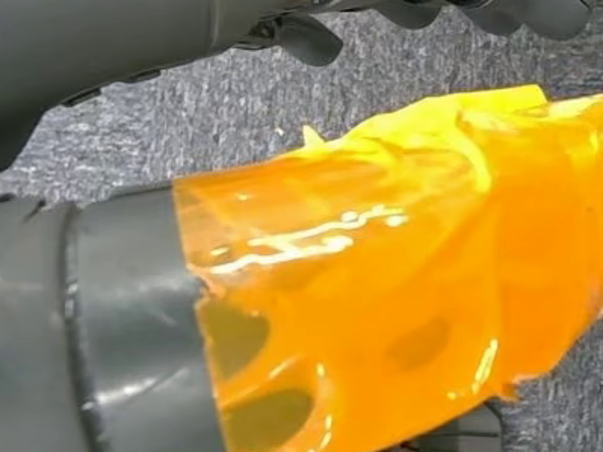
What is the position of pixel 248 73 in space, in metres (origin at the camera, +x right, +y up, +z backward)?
(-0.062, 0.190, -0.823)

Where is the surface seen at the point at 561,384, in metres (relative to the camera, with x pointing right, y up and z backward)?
(0.264, -0.162, -0.641)

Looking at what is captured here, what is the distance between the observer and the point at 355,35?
0.771m

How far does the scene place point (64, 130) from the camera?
91.4 cm

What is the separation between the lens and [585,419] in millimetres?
628

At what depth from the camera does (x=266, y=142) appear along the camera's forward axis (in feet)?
2.642

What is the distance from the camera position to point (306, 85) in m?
0.791

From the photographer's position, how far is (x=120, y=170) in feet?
2.881

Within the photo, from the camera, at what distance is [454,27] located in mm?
721

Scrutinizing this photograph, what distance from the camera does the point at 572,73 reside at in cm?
66.3

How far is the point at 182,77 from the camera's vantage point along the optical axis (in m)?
0.857
